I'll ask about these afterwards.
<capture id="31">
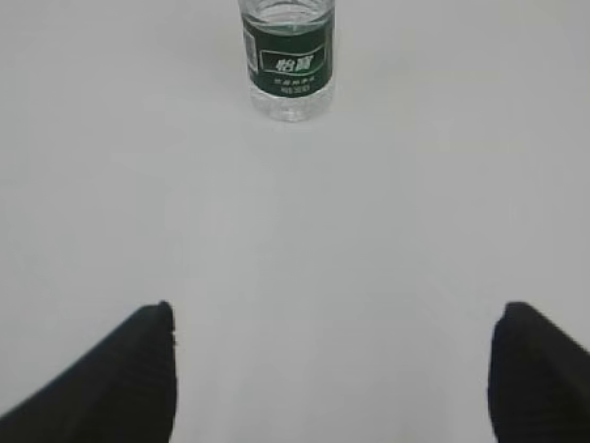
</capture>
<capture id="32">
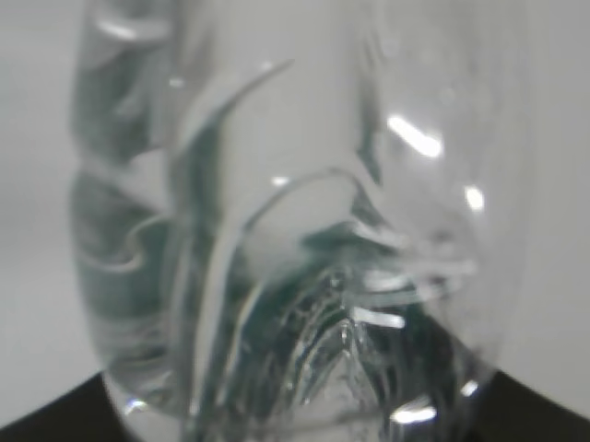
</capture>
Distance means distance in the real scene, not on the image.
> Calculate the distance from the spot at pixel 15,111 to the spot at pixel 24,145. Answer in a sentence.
In the real scene, the spot at pixel 15,111 and the spot at pixel 24,145 are separated by 24 millimeters, point to point.
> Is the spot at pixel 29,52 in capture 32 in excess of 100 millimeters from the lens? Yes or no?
Yes.
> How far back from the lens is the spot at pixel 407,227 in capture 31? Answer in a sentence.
The depth of the spot at pixel 407,227 in capture 31 is 410 millimeters.
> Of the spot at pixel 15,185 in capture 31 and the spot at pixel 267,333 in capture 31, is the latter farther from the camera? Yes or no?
No.
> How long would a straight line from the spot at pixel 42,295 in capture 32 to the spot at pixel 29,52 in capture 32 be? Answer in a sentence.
The spot at pixel 42,295 in capture 32 and the spot at pixel 29,52 in capture 32 are 177 millimeters apart.
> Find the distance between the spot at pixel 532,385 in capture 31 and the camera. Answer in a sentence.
The range from the camera to the spot at pixel 532,385 in capture 31 is 96 millimeters.
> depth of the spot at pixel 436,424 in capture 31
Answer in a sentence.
The scene depth at the spot at pixel 436,424 in capture 31 is 342 millimeters.
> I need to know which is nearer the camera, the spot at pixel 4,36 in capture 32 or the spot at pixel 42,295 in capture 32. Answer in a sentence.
The nearer to the camera, of the spot at pixel 4,36 in capture 32 and the spot at pixel 42,295 in capture 32, is the spot at pixel 4,36 in capture 32.
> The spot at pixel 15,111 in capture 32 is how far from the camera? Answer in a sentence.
The image puts the spot at pixel 15,111 in capture 32 at a depth of 297 millimeters.
